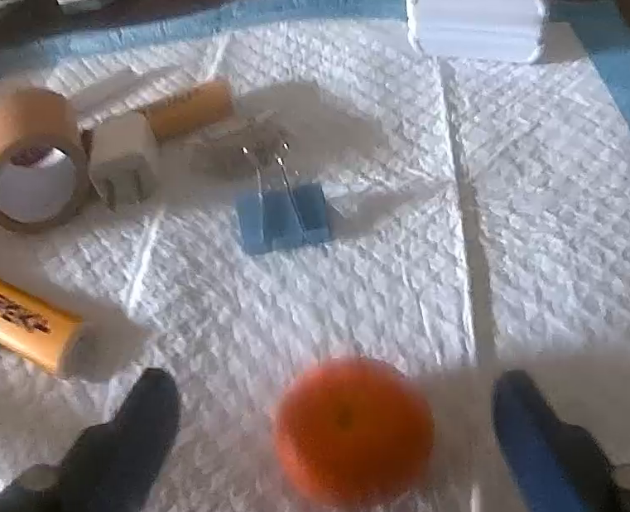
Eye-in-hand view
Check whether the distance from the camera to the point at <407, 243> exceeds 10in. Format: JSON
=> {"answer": false}
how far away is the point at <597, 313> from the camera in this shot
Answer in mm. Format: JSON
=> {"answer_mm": 148}
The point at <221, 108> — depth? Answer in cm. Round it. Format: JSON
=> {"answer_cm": 22}
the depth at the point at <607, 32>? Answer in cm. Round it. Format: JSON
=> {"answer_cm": 23}
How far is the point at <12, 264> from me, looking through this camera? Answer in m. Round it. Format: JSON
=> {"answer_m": 0.20}
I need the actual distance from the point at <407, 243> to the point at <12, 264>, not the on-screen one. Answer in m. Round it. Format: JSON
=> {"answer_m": 0.17}
